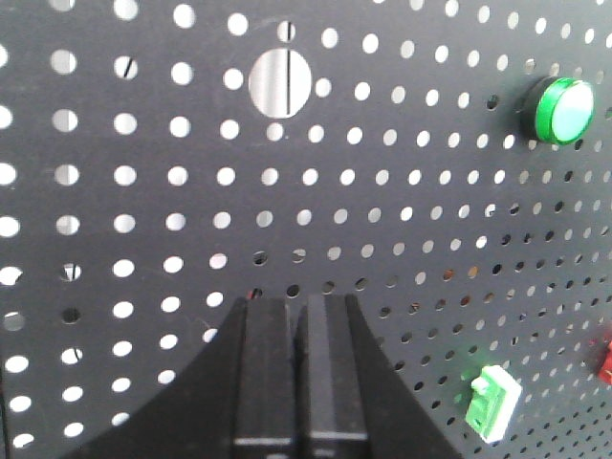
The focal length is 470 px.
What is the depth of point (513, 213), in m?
0.227
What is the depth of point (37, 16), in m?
0.130
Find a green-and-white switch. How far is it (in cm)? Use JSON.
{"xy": [492, 404], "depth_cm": 24.6}
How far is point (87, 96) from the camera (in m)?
0.141
